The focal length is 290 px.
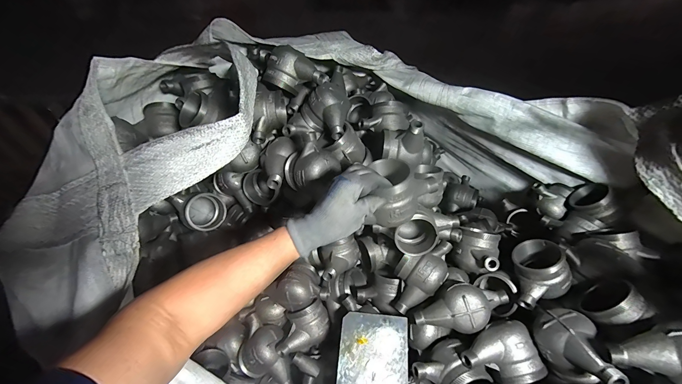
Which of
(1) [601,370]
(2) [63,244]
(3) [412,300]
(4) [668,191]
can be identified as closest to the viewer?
(4) [668,191]

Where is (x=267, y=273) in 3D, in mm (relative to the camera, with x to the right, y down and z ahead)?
(-88, 97, 347)

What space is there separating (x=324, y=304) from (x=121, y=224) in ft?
1.344

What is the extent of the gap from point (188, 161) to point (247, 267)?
180mm

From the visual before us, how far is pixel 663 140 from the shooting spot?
0.314 m

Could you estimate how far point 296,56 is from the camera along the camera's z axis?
23.01 inches

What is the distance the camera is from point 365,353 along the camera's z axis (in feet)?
1.715

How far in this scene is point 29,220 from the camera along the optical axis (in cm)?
45.4

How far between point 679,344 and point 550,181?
470 millimetres

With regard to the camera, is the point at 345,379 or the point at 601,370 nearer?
the point at 601,370

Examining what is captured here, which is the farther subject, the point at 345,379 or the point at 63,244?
the point at 345,379

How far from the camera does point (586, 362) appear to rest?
39.5cm

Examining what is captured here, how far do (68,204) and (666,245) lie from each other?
106.0cm

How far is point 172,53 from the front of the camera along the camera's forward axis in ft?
1.682

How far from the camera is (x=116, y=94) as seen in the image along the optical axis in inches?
22.29

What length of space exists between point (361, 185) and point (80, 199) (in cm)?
41.8

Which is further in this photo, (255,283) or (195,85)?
(195,85)

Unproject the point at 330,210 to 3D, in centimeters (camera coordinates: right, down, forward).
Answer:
(-1.3, 2.2, 35.4)

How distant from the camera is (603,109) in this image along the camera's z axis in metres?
0.594

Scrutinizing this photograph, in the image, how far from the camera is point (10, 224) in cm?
45.1

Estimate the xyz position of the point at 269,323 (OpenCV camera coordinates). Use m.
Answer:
(-0.157, 0.288, 0.637)

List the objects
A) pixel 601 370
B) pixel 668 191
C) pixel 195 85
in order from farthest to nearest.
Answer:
pixel 195 85
pixel 601 370
pixel 668 191

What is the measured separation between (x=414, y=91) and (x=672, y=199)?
1.842ft
